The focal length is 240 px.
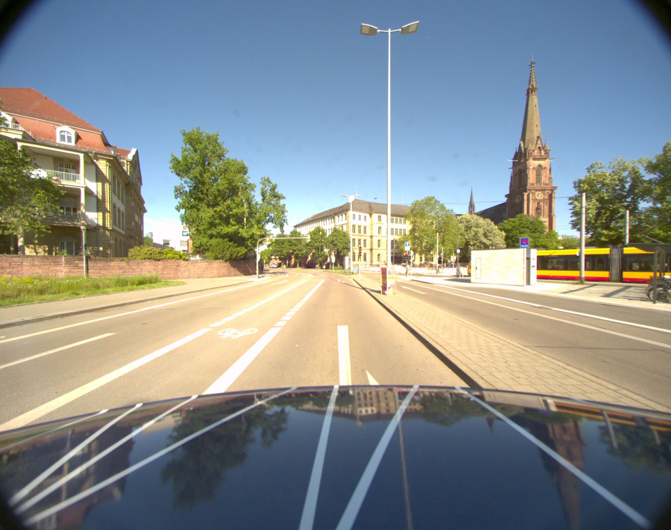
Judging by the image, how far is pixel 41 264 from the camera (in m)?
18.5

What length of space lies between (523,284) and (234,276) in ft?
105

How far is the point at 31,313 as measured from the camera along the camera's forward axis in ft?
28.1

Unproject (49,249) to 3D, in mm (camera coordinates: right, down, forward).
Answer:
(-33094, -2087, 27172)

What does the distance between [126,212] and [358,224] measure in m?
57.5

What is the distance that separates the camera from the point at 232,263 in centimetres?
3262

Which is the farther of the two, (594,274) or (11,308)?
(594,274)

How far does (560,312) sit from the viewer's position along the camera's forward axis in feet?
28.0

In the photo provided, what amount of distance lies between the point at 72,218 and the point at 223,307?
1273 inches

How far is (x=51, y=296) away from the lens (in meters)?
11.5

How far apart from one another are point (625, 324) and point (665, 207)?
153 feet

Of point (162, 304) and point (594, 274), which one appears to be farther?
point (594, 274)

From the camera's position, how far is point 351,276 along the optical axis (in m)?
33.4

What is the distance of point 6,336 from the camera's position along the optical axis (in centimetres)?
633

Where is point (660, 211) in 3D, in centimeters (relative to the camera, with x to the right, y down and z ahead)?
(4745, -825, 3451)

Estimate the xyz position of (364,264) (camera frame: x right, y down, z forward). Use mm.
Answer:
(8790, -938, 74320)

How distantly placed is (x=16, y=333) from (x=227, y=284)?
14862 mm

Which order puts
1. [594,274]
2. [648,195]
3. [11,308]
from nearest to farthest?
[11,308] → [594,274] → [648,195]

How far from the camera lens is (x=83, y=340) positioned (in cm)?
579

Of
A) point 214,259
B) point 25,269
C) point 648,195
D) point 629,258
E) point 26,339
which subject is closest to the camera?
point 26,339

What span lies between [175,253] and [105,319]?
20.5 meters

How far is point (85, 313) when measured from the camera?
8.75 meters

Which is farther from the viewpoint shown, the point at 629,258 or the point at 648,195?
the point at 648,195
